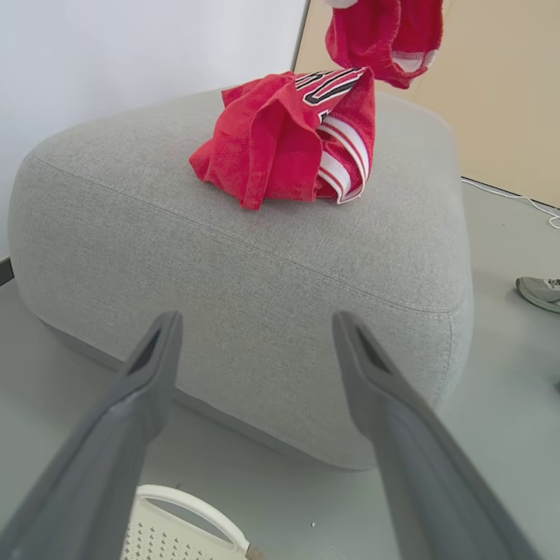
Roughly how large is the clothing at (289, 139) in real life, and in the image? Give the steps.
Physical size ≈ 16.2 cm
Edge pixels: (201, 145), (374, 134)
Apparent size = √((374 - 201)² + (145 - 134)²) = 173 px
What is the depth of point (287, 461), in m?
0.515
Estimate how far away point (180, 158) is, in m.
0.401
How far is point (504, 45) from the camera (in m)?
1.427
